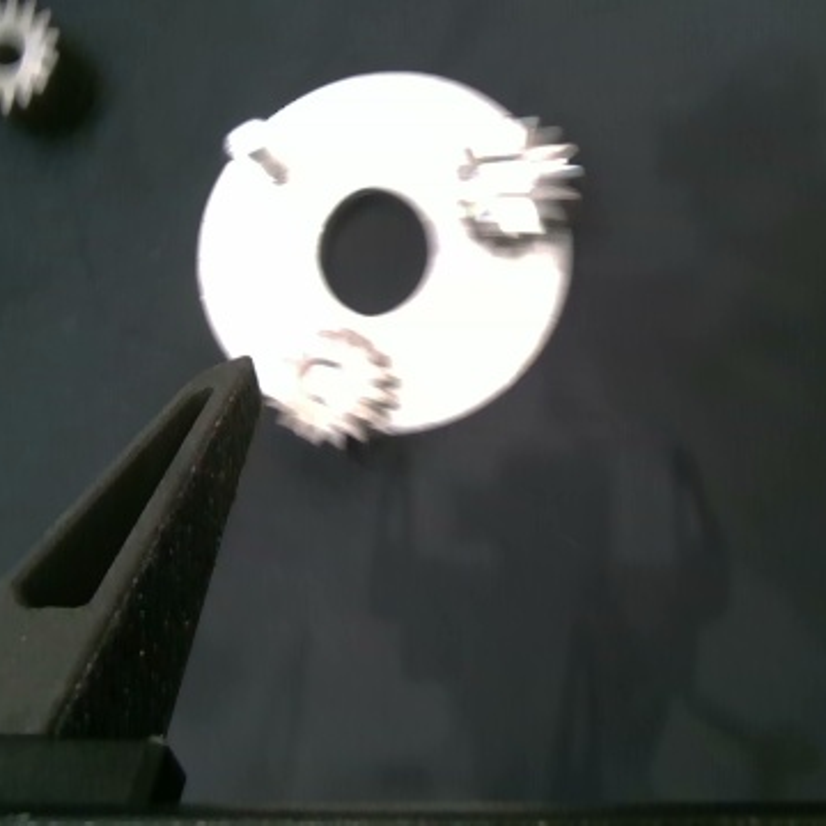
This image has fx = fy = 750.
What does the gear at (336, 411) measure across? 4.3cm
